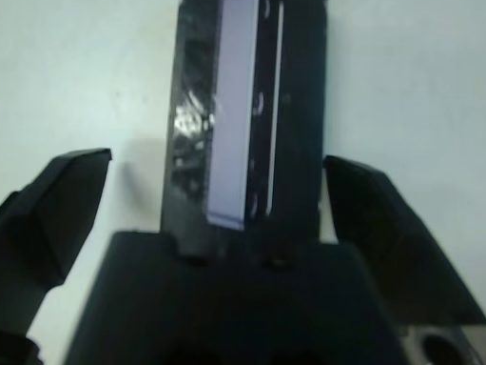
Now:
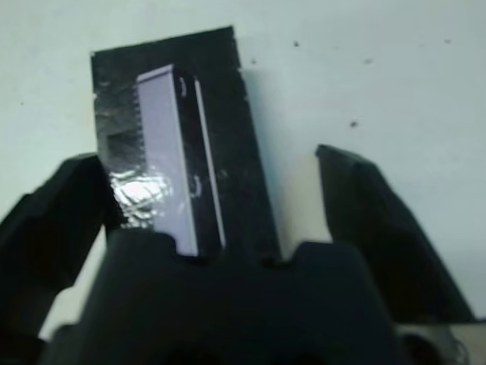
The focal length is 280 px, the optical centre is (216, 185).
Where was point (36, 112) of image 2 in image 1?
out of view
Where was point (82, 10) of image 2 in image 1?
out of view
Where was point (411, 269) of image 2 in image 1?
on the gripper
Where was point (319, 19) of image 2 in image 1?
out of view
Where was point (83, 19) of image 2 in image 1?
out of view
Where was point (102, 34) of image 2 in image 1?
out of view
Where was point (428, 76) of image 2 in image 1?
out of view
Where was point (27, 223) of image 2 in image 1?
on the gripper
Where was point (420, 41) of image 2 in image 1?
out of view
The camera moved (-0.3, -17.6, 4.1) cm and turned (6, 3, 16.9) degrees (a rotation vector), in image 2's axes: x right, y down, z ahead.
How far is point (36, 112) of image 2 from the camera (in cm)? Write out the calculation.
Same point in image 1: out of view, so can't triangulate
Estimated depth ~ 12.3 cm
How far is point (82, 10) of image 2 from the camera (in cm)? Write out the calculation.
Same point in image 1: out of view, so can't triangulate
Estimated depth ~ 12.8 cm
